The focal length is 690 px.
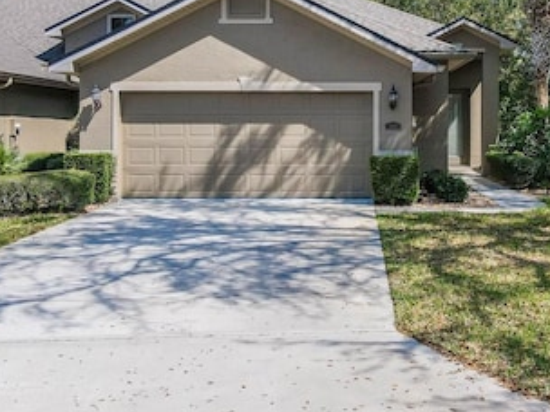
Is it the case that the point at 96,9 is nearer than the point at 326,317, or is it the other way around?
the point at 326,317

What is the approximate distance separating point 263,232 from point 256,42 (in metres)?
4.73

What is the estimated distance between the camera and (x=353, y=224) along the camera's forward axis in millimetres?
10757

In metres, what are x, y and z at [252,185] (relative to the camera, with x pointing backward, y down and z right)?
(-13.79, -0.43, -0.42)

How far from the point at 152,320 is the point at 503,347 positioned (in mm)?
2967

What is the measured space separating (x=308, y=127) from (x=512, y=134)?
5.17m

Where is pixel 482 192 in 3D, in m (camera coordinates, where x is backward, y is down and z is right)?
(-14.43, -0.28, 4.41)

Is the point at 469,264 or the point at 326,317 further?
the point at 469,264

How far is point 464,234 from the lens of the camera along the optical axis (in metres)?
9.74

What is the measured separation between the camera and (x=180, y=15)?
44.3 ft

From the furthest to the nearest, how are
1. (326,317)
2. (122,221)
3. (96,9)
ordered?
(96,9)
(122,221)
(326,317)

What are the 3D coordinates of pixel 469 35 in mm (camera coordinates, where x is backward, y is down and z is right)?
(-18476, -4745, 5406)

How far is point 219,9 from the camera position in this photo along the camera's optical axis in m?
13.5

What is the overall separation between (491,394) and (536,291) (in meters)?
2.55

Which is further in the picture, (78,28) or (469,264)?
(78,28)

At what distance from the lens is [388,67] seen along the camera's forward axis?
13.2 meters

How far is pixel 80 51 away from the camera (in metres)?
13.6

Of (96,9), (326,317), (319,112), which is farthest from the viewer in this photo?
(96,9)

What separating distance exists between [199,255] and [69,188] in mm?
4289

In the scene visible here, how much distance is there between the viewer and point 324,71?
13305mm

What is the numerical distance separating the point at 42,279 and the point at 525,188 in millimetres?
11053

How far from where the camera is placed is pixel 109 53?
45.1 ft

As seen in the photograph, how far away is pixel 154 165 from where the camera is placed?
14078 millimetres
